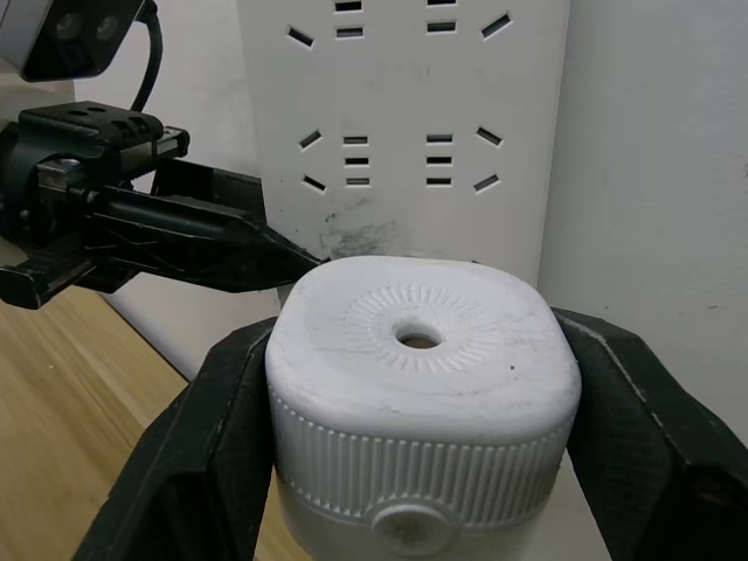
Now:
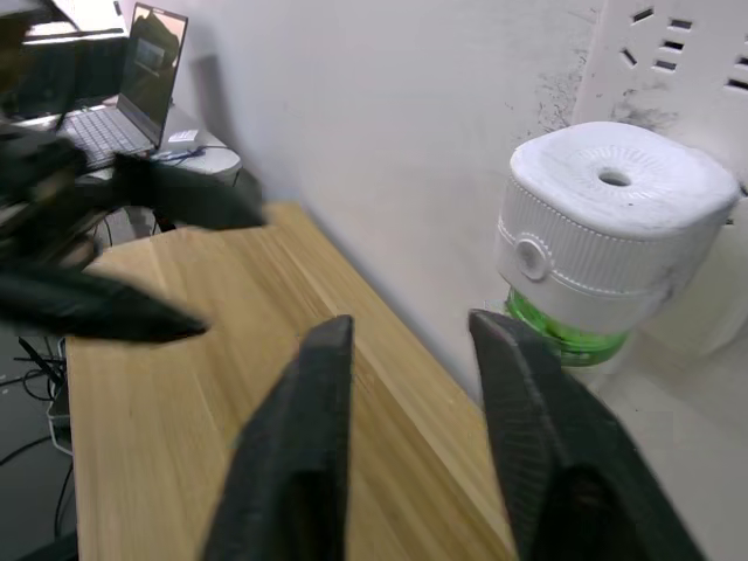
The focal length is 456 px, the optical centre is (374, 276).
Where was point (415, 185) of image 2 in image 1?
hidden
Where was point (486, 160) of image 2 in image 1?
hidden
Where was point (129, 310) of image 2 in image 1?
moved
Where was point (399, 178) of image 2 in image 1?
hidden
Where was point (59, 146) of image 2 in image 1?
moved
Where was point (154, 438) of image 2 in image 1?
out of view
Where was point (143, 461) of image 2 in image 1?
out of view
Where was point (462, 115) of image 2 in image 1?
hidden
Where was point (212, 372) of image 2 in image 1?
out of view
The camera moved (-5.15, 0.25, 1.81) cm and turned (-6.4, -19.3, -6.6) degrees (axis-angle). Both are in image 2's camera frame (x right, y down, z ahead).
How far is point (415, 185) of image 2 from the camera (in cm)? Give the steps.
In image 1: hidden, so can't triangulate
Depth: about 36.4 cm
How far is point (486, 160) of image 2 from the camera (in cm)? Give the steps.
In image 1: hidden, so can't triangulate
Depth: about 28.1 cm
